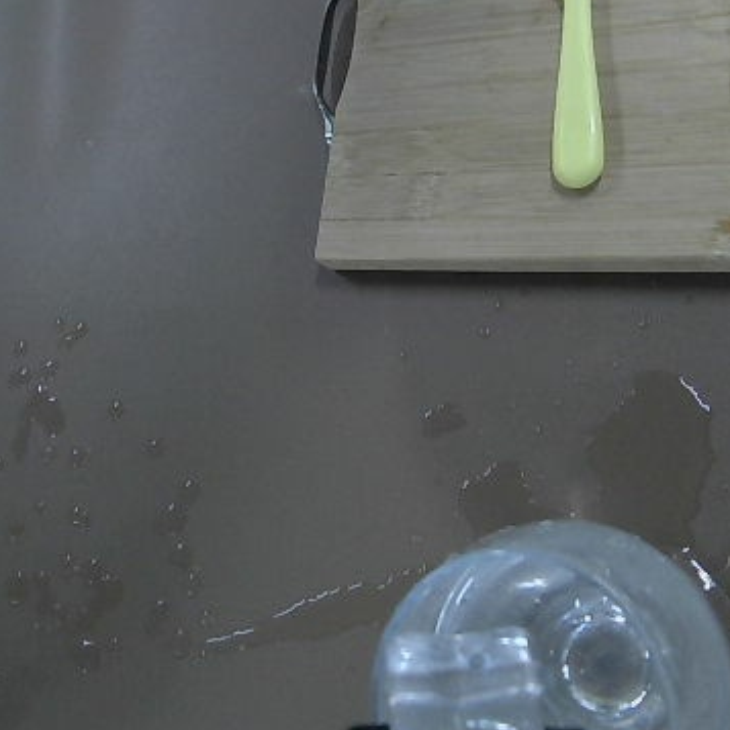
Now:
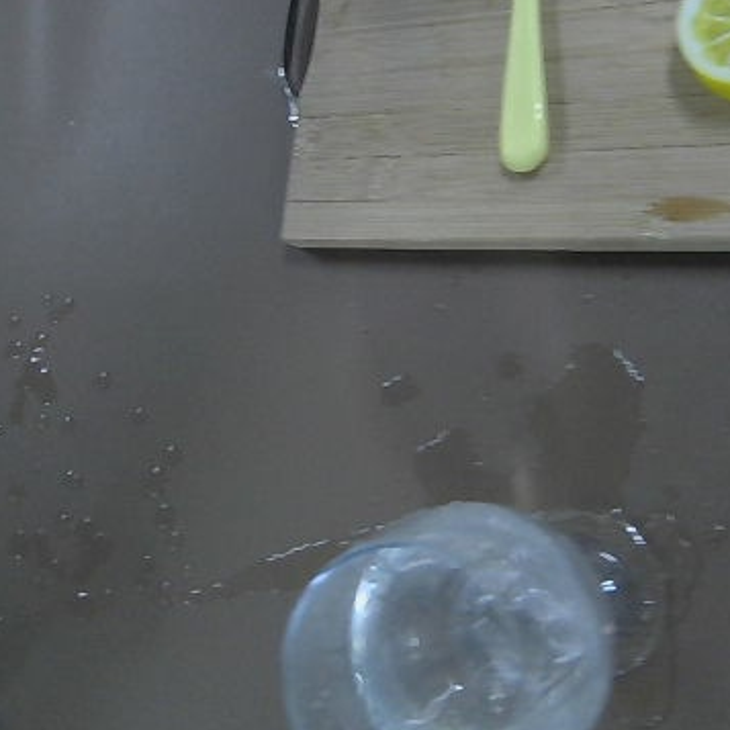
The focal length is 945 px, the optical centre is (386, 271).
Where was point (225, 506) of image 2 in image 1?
[248, 546]
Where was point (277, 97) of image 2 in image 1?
[310, 113]
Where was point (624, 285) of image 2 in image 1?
[686, 308]
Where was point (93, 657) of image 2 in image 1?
[97, 713]
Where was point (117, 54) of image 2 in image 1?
[140, 73]
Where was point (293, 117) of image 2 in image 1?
[328, 134]
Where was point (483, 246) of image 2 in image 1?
[534, 267]
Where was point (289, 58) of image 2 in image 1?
[323, 75]
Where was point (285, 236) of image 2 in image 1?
[318, 256]
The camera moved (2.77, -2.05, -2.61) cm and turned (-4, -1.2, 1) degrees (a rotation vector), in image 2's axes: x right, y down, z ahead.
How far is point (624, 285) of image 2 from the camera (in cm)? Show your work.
Match in image 1: (686, 308)
Lens distortion: small
Corrected for the turn = (686, 308) rotated by (4, 1.2, -1) degrees = (708, 237)
Parallax in x = 708 - 624 = 84 px
Pixels from centre = 708 - 386 = 322 px
Depth = (focal length * move right - pixels from centre * move ahead) / parallax = (945 * 2.77 - 322 * (-2.61)) / 84 = (2617.65 - (-840.42)) / 84 = 3458.07 / 84 = 41.2 cm
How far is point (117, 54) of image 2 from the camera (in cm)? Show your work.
Match in image 1: (140, 73)
Lens distortion: small
Corrected for the turn = (140, 73) rotated by (4, 1.2, -1) degrees = (153, 8)
Parallax in y = 8 - 54 = -46 px
Pixels from centre = 8 - 271 = -263 px
Depth = (focal length * move down - pixels from centre * move ahead) / parallax = (945 * (-2.05) - (-263) * (-2.61)) / (-46) = (-1937.25 - 686.43) / (-46) = -2623.68 / (-46) = 57.0 cm
